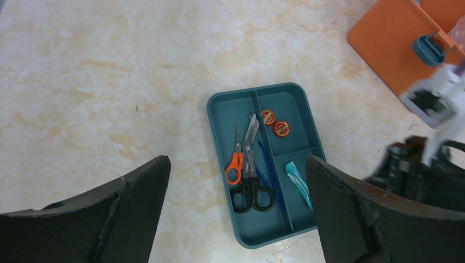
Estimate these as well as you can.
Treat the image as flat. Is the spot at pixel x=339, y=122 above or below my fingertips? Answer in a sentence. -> In the image, the spot at pixel x=339, y=122 is above the fingertips.
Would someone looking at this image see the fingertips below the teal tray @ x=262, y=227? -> No.
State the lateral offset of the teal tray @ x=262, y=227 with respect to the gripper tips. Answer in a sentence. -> The side offset from the fingertips to the teal tray @ x=262, y=227 works out to 3.6 cm right.
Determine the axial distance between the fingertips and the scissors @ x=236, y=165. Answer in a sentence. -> In the gripper's forward direction, the gap from the tips to the scissors @ x=236, y=165 measures 10.2 cm.
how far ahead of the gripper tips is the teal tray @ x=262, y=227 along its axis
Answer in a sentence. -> To be level with the teal tray @ x=262, y=227, the gripper must still advance 3.0 cm.
